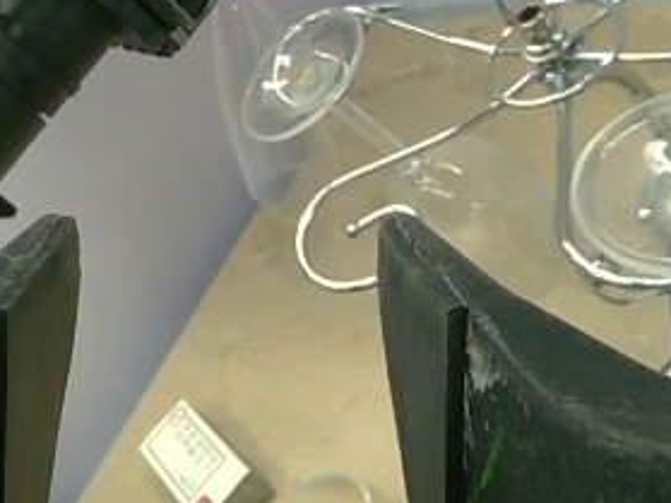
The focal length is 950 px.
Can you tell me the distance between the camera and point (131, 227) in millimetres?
904

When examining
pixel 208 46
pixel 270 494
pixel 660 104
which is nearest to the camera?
pixel 660 104

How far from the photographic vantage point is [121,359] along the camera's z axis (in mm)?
917

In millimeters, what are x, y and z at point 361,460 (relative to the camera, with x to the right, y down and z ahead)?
(17, 150, 715)

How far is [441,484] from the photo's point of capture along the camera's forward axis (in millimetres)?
111

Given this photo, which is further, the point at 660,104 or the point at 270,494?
the point at 270,494

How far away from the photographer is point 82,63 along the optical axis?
1.409ft

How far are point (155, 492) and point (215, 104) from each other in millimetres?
384

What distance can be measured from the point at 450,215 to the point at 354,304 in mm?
110

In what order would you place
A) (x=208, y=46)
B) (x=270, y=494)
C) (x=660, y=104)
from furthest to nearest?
(x=208, y=46) → (x=270, y=494) → (x=660, y=104)

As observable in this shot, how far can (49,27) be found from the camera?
1.347 ft

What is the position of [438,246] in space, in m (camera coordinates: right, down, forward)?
(0.013, -0.001, 0.129)

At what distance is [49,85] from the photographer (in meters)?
0.420

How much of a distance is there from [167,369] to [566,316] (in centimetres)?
37.9

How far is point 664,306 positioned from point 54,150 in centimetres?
52.0

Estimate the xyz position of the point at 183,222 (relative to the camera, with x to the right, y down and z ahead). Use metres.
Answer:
(-0.154, -0.030, 0.949)

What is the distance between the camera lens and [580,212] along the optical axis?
11.28 inches

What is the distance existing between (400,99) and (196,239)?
250mm

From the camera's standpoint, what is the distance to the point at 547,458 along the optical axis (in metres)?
0.074

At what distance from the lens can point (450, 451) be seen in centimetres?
10.5

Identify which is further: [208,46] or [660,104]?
[208,46]

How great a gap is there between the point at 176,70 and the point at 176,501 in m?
0.404
